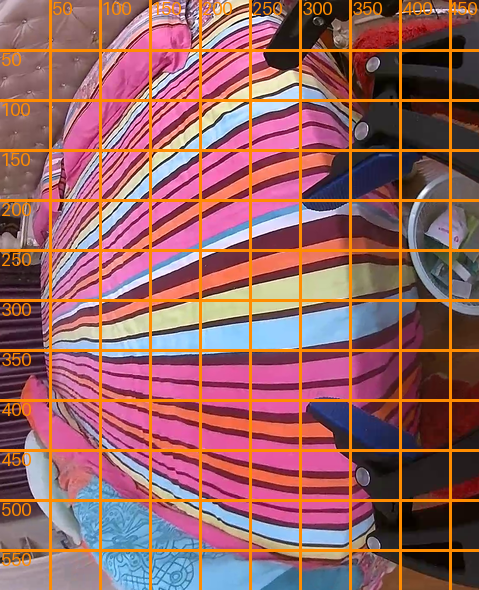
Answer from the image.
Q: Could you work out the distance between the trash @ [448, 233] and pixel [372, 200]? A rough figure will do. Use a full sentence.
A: A string stretched from the trash @ [448, 233] to pixel [372, 200] would measure 27 centimeters.
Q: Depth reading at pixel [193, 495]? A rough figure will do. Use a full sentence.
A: From where the picture was taken, pixel [193, 495] is about 34 centimeters away.
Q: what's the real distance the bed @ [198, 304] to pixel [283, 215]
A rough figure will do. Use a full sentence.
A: Taking depth into account, the bed @ [198, 304] and pixel [283, 215] are 15 centimeters apart.
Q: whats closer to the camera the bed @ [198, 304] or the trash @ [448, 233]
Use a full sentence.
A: Of the bed @ [198, 304] and the trash @ [448, 233], the lower depth value goes to the bed.
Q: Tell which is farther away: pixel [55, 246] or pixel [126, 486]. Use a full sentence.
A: From the camera's viewpoint, the farther of pixel [55, 246] and pixel [126, 486] is pixel [55, 246].
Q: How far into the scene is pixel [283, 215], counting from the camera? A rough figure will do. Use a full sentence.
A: Pixel [283, 215] is at a depth of 26 centimeters.
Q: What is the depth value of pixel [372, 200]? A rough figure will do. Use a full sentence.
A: The camera is separated from pixel [372, 200] by 27 centimeters.
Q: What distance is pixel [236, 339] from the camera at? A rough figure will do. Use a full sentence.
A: The z-distance from the camera to pixel [236, 339] is 29 centimeters.
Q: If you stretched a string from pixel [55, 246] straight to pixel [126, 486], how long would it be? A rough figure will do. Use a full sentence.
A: Pixel [126, 486] lies at a distance from pixel [55, 246] of about 100 centimeters.
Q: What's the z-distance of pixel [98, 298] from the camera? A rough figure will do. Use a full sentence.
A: Looking through the camera, pixel [98, 298] is about 54 centimeters away.
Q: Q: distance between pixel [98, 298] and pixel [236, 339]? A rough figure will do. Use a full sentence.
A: Going straight from pixel [98, 298] to pixel [236, 339] covers 41 centimeters.
